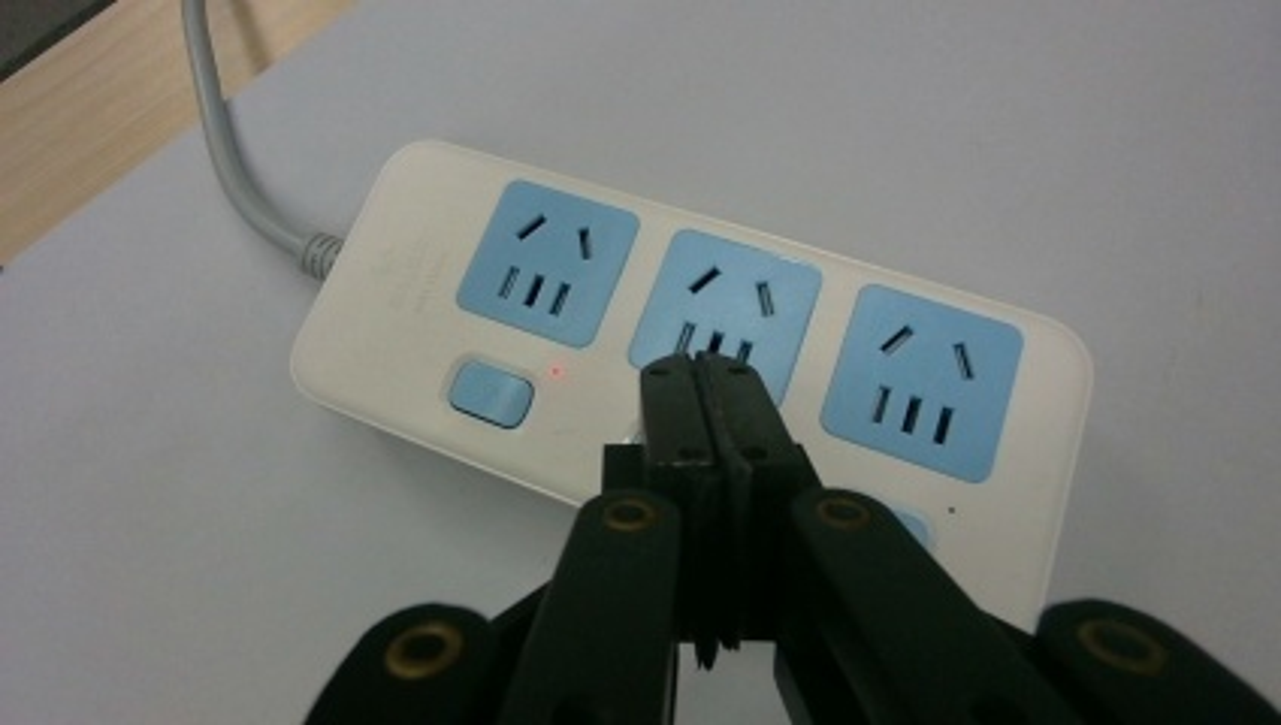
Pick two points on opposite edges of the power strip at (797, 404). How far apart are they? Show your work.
Physical span ≈ 16.5 cm
Opposite edges: (335, 272), (1067, 481)
Span in the image = sqrt((1067 - 335)^2 + (481 - 272)^2) = 761 px
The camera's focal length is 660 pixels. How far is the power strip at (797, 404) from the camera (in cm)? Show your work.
Depth = focal length * physical span / span in the image = 660 * 16.5 / 761 = 14.3 cm
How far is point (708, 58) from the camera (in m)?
0.198
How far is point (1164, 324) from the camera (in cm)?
16.4
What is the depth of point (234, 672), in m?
0.162
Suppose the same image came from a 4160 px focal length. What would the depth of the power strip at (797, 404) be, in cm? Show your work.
Depth = focal length * physical span / span in the image = 4160 * 16.5 / 761 = 90.2 cm
